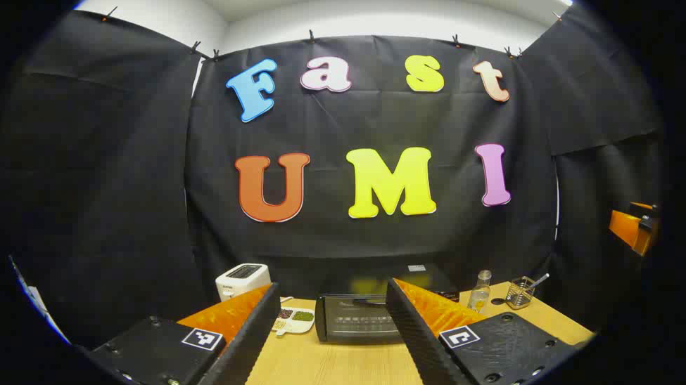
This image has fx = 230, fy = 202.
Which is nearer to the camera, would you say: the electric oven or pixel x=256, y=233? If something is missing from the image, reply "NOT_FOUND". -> The electric oven
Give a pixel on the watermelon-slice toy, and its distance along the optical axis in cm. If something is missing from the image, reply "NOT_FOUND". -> NOT_FOUND
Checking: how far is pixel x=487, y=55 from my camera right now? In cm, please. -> ~79.6 cm
